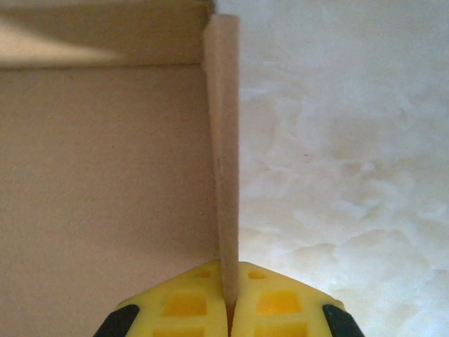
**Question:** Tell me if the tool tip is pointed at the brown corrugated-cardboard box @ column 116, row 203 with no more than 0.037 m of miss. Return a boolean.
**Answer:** False

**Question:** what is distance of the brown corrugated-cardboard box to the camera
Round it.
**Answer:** Approximately 0.12 m

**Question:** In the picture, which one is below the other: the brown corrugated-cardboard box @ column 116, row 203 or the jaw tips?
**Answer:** The jaw tips

